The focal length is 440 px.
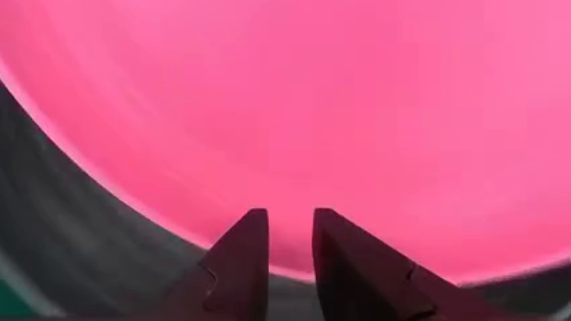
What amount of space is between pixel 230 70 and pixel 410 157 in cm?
5.9

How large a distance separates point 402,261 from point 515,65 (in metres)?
0.082

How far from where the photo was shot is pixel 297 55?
5.01 inches

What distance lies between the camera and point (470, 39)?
129 millimetres

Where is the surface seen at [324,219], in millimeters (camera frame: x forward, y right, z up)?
(102, 9, -14)

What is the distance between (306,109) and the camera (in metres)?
0.130

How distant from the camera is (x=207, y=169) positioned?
131mm

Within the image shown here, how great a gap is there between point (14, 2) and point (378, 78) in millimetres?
105

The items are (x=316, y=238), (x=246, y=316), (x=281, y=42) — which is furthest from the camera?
(x=281, y=42)

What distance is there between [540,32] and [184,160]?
0.357 feet

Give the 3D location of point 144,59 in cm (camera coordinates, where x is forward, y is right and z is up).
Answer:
(12.4, -4.1, 2.9)

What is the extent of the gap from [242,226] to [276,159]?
0.039 m

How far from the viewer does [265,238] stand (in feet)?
0.299

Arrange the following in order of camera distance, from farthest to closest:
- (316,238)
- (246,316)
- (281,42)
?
(281,42), (316,238), (246,316)

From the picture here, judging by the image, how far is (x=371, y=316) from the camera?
7.1cm

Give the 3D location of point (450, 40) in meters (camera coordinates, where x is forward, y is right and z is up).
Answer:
(0.129, 0.048, 0.035)

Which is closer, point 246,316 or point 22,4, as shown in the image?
point 246,316

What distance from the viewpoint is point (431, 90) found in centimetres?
13.2

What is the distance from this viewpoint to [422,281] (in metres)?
0.071

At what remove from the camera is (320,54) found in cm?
12.8

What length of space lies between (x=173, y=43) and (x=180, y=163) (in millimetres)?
35

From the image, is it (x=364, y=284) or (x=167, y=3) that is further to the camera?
(x=167, y=3)
